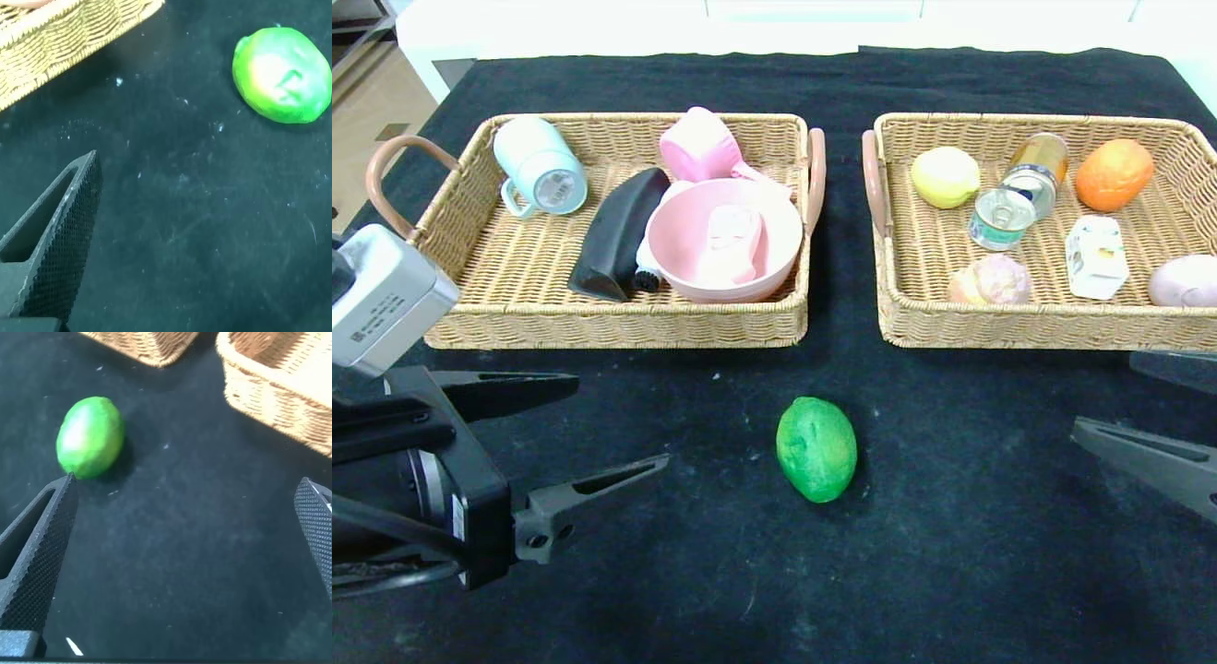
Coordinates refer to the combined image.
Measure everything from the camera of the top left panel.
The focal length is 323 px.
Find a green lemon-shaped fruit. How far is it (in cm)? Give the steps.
Position in the image: (282, 75)
Edge pixels: (282, 27), (282, 122)
Apparent size = 122 - 27 = 95 px
Physical size ≈ 7.0 cm
Distance from the camera = focal length × physical size / apparent size = 323 × 7.0 / 95 = 23.8 cm
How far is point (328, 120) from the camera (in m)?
0.292
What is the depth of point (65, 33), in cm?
22.0
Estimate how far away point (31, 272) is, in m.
0.072
